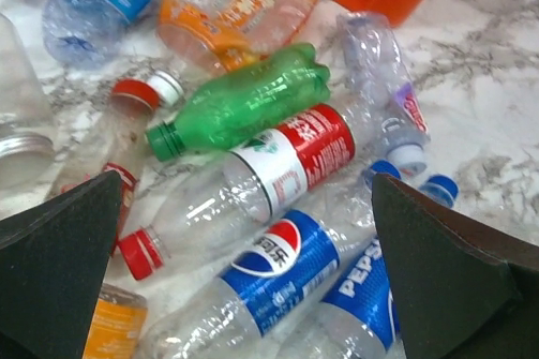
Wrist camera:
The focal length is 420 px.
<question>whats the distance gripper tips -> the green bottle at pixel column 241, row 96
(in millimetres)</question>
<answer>197</answer>
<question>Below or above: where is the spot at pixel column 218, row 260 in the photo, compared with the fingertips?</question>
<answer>below</answer>
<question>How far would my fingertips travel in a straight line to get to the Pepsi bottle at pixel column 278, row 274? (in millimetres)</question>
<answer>150</answer>
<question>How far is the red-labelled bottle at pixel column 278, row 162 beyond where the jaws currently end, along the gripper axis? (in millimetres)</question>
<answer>99</answer>
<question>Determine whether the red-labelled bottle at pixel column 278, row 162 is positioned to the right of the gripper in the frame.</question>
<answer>yes</answer>
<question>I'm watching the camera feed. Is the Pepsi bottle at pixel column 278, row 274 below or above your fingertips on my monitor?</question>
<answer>below</answer>
